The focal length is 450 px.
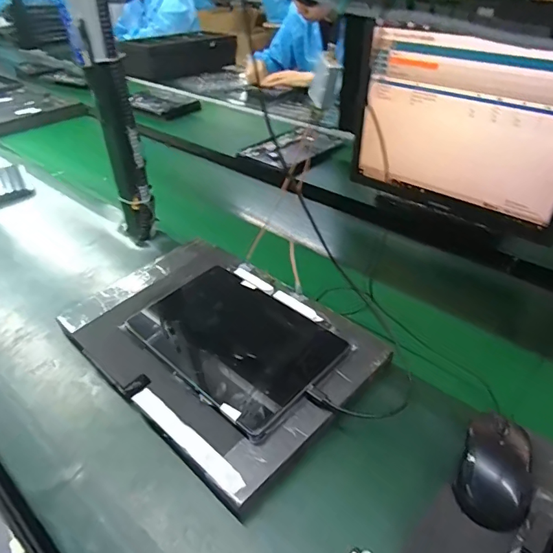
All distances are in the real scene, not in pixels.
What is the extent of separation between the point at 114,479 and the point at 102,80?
528 millimetres

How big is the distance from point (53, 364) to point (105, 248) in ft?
0.887

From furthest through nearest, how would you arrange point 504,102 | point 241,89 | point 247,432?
point 241,89 > point 504,102 > point 247,432

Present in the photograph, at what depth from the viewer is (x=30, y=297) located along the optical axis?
27.85 inches

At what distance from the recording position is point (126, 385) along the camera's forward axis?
0.533 metres

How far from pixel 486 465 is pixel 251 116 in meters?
1.285

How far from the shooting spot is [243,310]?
0.597 metres

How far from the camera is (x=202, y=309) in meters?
0.606

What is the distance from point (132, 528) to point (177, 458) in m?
0.079

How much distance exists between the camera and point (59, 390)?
56.1 cm

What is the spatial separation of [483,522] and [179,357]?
356 millimetres

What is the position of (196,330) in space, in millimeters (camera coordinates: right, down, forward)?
(-103, 69, 575)

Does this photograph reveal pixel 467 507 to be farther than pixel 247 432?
No

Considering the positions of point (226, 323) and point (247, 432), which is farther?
point (226, 323)

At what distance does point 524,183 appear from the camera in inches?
26.29

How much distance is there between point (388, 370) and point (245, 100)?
1.271m

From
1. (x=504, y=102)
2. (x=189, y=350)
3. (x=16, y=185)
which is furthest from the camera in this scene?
(x=16, y=185)

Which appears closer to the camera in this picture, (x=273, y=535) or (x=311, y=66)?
(x=273, y=535)

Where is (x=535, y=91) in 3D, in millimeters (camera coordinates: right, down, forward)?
(356, -254, 613)

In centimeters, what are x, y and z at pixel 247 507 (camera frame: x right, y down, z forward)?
(-2.8, 21.9, 42.3)

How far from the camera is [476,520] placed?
393mm

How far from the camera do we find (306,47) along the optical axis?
5.376 ft

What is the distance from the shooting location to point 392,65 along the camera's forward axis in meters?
0.717
